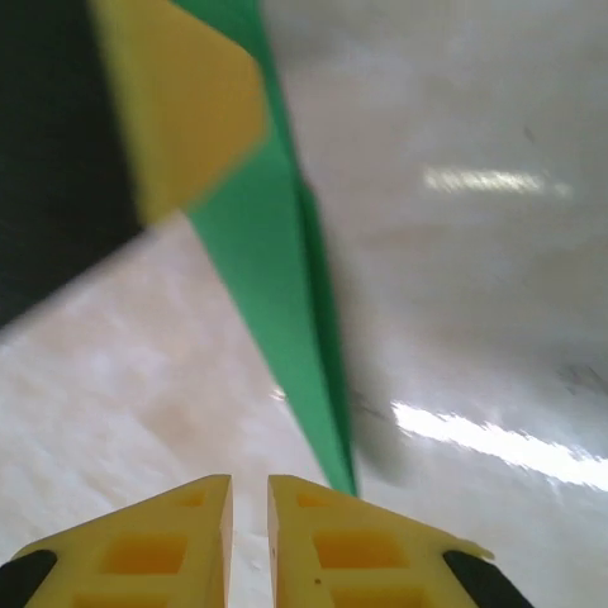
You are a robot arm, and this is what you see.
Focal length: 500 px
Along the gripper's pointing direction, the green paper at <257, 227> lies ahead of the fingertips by 0.069m.
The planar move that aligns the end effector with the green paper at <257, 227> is 0.002m to the right and 0.032m up.
